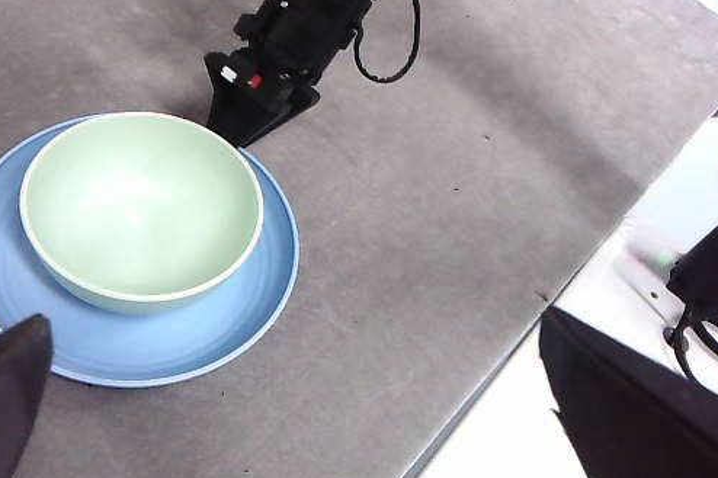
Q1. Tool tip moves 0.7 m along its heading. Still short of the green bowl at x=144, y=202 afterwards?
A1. no

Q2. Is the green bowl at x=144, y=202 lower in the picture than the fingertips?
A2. no

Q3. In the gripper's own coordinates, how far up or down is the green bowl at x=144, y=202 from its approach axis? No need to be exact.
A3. down by 11 cm

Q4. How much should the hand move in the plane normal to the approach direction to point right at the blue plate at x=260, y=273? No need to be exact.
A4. left by 3 cm and down by 14 cm

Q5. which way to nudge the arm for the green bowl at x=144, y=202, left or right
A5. left

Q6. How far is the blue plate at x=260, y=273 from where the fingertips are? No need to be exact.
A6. approximately 31 cm

